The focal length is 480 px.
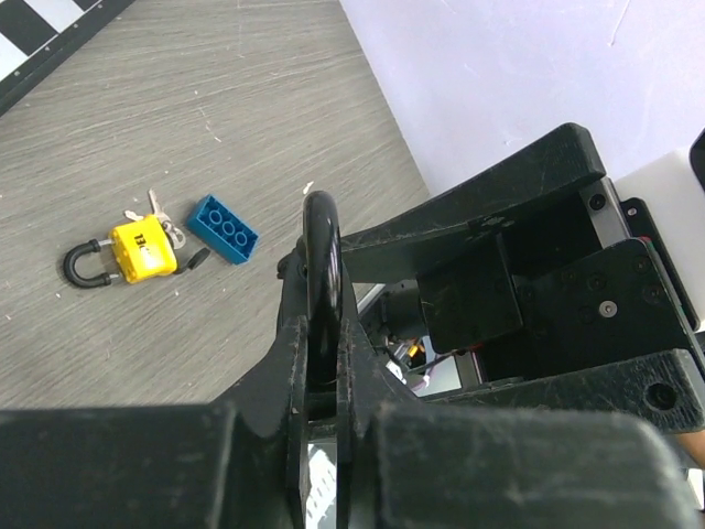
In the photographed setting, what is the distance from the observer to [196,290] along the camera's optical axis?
418 millimetres

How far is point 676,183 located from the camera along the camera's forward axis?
165 mm

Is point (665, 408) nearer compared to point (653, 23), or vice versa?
point (665, 408)

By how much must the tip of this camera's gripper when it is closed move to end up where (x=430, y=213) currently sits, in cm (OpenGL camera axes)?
(4.0, 3.8, -3.5)

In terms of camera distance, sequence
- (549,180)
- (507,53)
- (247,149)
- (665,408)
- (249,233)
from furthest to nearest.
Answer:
(507,53)
(247,149)
(249,233)
(549,180)
(665,408)

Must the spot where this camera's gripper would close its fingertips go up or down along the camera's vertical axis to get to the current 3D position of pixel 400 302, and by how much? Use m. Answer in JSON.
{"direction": "down", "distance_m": 0.028}

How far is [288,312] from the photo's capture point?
150 mm

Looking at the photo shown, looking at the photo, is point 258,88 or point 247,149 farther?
point 258,88

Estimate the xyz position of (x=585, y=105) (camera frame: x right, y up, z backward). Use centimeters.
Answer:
(32.6, 22.3, -68.1)

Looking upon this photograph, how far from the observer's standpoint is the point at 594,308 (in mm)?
168

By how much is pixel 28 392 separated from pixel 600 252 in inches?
13.37

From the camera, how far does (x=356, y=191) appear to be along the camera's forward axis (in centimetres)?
64.9

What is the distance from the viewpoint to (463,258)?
21.1cm

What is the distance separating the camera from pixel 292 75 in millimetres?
603

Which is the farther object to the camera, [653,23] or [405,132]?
[405,132]

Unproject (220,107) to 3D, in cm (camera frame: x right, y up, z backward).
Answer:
(-14.0, 16.6, -49.6)

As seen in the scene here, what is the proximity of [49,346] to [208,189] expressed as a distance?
203 millimetres

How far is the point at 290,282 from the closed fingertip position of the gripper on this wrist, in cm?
1.8

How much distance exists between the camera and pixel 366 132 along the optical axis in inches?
27.79

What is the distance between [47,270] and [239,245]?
16.1cm

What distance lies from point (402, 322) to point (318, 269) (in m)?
0.491

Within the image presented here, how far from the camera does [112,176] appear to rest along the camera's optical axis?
38.3cm

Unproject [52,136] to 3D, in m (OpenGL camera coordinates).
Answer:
(-0.231, 0.099, -0.352)

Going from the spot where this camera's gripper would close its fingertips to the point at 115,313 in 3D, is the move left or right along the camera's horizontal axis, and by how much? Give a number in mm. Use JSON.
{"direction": "left", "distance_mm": 172}

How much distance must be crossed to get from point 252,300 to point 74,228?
0.568 feet

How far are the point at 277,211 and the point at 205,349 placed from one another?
0.179 m

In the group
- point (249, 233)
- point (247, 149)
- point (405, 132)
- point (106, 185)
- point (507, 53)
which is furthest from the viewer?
point (405, 132)
